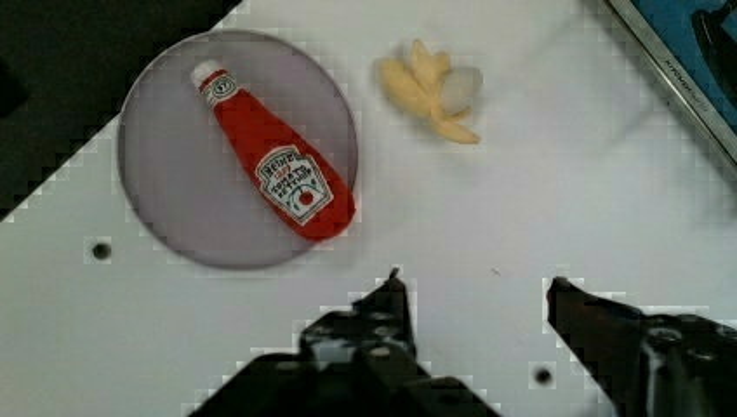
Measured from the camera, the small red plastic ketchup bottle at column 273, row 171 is 19.9 in away.
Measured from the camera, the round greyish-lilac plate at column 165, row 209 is 21.4 in away.
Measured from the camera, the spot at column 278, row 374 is 4.0 in away.
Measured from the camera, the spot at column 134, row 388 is 22.2 in away.
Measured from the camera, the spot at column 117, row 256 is 22.2 in away.
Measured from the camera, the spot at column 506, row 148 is 22.9 in away.
